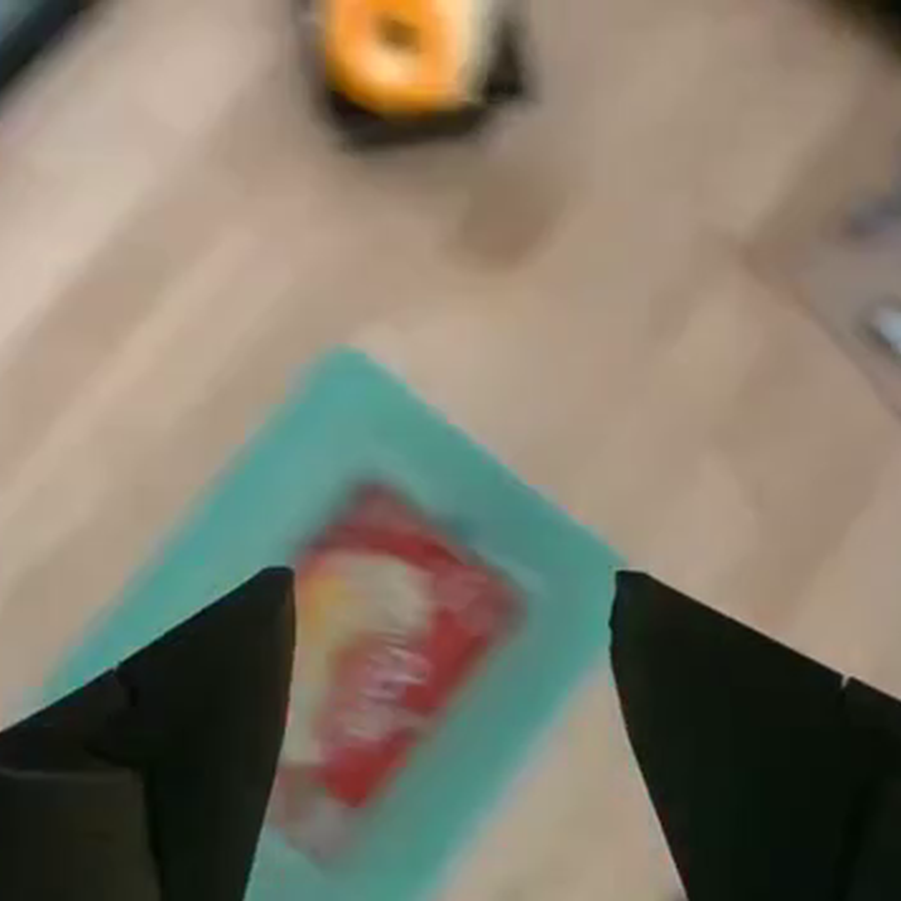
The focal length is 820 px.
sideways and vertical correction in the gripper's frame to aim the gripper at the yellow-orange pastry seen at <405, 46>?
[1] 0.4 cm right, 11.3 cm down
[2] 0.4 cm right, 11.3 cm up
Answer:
[2] 0.4 cm right, 11.3 cm up
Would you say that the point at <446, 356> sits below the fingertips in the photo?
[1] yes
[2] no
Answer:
[2] no
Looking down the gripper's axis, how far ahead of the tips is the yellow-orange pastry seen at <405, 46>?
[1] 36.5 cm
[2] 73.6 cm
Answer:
[1] 36.5 cm
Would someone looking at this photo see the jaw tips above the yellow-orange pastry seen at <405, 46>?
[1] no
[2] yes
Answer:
[1] no
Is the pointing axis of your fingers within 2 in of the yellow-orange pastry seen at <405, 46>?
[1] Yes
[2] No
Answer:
[2] No
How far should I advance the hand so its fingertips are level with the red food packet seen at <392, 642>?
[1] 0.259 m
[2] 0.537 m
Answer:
[1] 0.259 m
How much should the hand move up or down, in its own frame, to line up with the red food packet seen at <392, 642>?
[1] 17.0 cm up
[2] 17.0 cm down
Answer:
[2] 17.0 cm down
